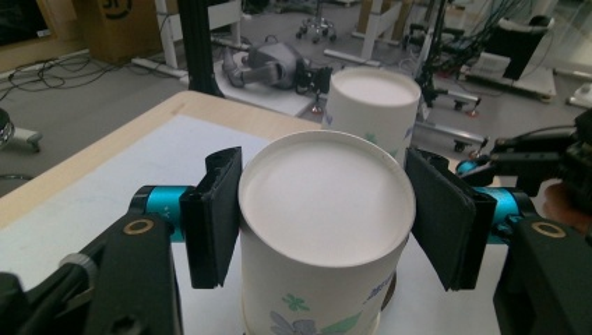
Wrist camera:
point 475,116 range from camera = 6 feet
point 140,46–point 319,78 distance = 5 feet
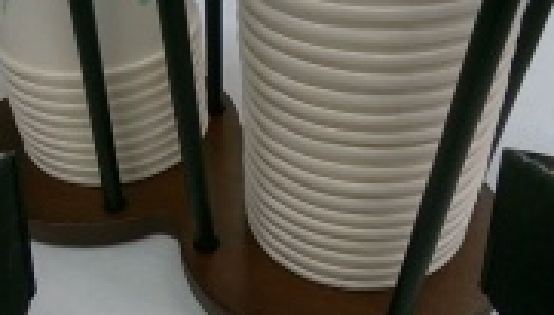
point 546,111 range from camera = 1 foot
